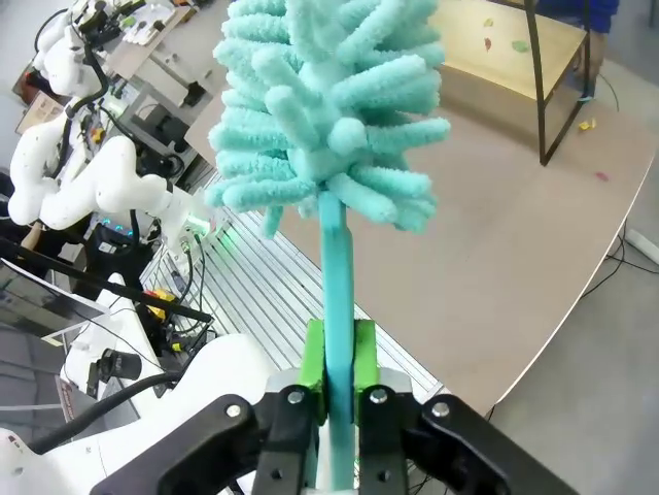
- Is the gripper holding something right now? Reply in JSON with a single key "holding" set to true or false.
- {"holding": true}
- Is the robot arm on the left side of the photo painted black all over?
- No, the robot arm on the left is mostly white.
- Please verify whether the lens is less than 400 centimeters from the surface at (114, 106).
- Yes.
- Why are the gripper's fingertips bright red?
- They're green, not red.
